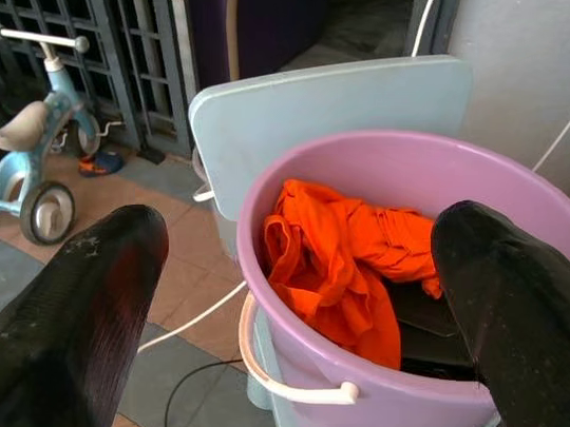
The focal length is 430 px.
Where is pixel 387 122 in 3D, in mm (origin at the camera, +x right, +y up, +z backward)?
(136, 120, -566)

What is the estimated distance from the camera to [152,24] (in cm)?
122.1

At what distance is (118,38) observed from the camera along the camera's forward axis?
1242mm

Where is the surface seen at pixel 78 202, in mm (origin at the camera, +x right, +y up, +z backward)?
(-631, 32, -1290)

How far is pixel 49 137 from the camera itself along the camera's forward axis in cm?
123.1

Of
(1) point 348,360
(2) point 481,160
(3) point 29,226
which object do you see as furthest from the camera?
(3) point 29,226

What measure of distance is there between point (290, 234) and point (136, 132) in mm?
1170

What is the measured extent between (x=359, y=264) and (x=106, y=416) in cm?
39.1

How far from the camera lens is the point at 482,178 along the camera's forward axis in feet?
1.606

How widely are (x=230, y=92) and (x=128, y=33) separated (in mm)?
941

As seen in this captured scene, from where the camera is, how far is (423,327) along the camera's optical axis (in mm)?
426

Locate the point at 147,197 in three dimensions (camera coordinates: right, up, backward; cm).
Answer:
(-42.4, 4.9, -130.7)

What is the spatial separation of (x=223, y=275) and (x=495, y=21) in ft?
2.713

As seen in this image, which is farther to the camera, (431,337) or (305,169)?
(305,169)

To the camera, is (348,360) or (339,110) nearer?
(348,360)

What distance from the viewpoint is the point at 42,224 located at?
1107mm

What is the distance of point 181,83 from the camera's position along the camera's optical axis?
1265mm

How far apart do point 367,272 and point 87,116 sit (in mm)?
1250

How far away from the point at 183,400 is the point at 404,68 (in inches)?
29.87

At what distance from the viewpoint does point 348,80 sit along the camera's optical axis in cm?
52.2

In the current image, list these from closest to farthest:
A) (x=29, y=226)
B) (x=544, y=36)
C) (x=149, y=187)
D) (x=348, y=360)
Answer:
(x=348, y=360) < (x=544, y=36) < (x=29, y=226) < (x=149, y=187)

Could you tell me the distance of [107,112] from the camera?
1.454 m

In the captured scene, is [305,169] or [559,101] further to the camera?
[559,101]
